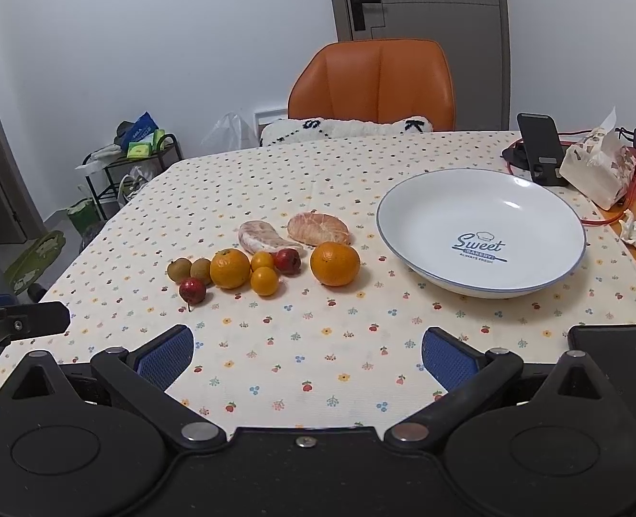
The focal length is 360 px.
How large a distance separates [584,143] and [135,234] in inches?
24.44

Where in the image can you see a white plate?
[535, 219]

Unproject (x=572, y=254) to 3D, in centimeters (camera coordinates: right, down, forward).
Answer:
(22.0, -0.1, 25.3)

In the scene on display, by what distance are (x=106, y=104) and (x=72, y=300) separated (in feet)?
6.608

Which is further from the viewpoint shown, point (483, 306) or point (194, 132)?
point (194, 132)

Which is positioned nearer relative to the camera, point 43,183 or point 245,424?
point 245,424

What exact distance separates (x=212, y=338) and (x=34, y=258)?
258.8 cm

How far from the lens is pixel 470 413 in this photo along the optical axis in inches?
2.51

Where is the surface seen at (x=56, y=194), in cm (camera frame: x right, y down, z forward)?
(-204.6, -47.9, 222.3)

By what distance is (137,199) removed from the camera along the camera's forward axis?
0.555 meters

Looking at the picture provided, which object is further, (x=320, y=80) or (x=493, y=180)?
(x=320, y=80)

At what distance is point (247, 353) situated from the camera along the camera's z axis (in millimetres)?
269

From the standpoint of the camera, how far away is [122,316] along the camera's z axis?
0.319 m

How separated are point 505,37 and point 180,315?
1890 millimetres

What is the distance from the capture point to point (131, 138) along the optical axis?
69.21 inches

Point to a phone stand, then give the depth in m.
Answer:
(540, 147), 0.415 m

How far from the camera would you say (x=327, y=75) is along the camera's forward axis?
898 millimetres

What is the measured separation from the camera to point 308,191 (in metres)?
0.474

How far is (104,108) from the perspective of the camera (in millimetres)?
1791
